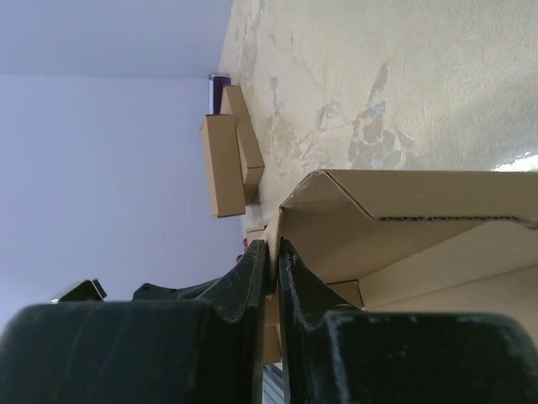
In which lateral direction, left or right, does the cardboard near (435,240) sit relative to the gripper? I'm going with right.
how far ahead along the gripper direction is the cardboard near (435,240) 3.6 cm more.
